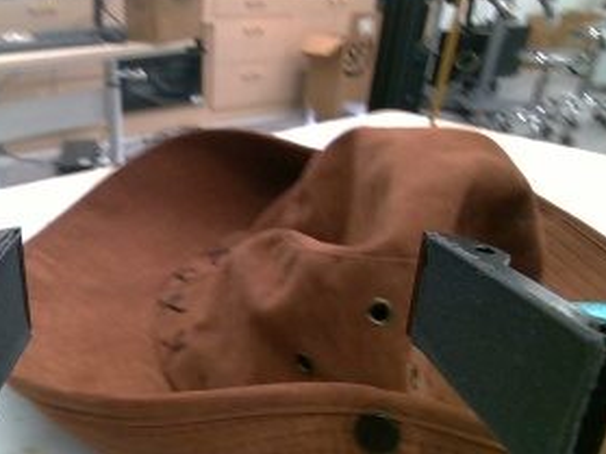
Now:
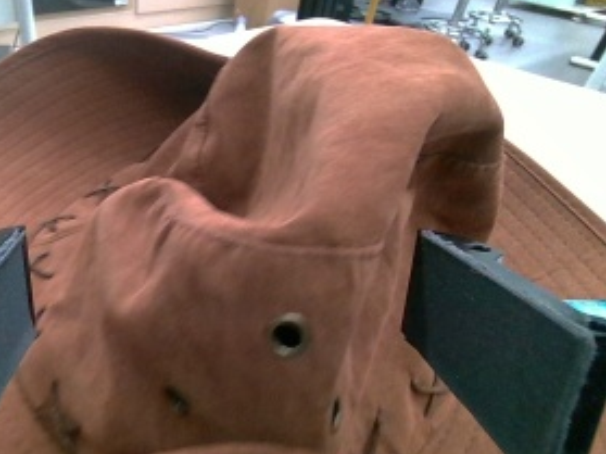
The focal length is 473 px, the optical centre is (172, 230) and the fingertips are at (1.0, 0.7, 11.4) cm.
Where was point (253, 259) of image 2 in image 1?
[356, 265]
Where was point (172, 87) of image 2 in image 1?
[270, 174]
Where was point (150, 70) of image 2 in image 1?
[250, 160]
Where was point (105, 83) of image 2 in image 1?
[213, 170]
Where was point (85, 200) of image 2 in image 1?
[201, 259]
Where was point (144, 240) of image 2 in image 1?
[273, 267]
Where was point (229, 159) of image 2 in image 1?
[322, 222]
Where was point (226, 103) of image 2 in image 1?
[320, 182]
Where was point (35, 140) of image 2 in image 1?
[160, 212]
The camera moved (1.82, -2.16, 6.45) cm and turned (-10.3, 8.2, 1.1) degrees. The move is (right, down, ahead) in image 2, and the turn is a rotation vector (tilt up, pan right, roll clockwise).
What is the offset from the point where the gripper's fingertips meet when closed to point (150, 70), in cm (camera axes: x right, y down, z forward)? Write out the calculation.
Same point in image 1: (250, 160)
Lens distortion: small
With the camera's turn undone = (250, 160) rotated by (10.3, -8.2, -1.1) degrees = (181, 70)
Shift in x = 181 - 150 = 31 px
Pixels from centre = 181 - 172 = 9 px
Depth = (focal length · move right - pixels from centre · move ahead) / shift = (473 · 1.82 - 9 · 6.45) / 31 = (860.86 - 58.05) / 31 = 802.81 / 31 = 25.9 cm
Right of the camera = (x - centre x) · depth / focal length = (150 - 172) · 25.9 / 473 = -1.2 cm
Down from the camera = (y - centre y) · depth / focal length = (70 - 230) · 25.9 / 473 = -8.8 cm
Offset = (right, down, depth) - fingertips = (-1.2, -8.8, 25.9) - (1.0, 0.7, 11.4) = (-2.2, -9.5, 14.5) cm
Between the fingers? no
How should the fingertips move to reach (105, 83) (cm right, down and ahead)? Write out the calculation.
Same point in image 1: (213, 170)
Lens distortion: small
With the camera's turn undone = (213, 170) rotated by (10.3, -8.2, -1.1) degrees = (143, 81)
Shift in x = 143 - 105 = 38 px
Pixels from centre = 143 - 172 = -29 px
Depth = (focal length · move right - pixels from centre · move ahead) / shift = (473 · 1.82 - (-29) · 6.45) / 38 = (860.86 - (-187.05)) / 38 = 1047.91 / 38 = 27.6 cm
Right of the camera = (x - centre x) · depth / focal length = (105 - 172) · 27.6 / 473 = -3.9 cm
Down from the camera = (y - centre y) · depth / focal length = (83 - 230) · 27.6 / 473 = -8.6 cm
Offset = (right, down, depth) - fingertips = (-3.9, -8.6, 27.6) - (1.0, 0.7, 11.4) = (-4.9, -9.3, 16.2) cm
Between the fingers? no
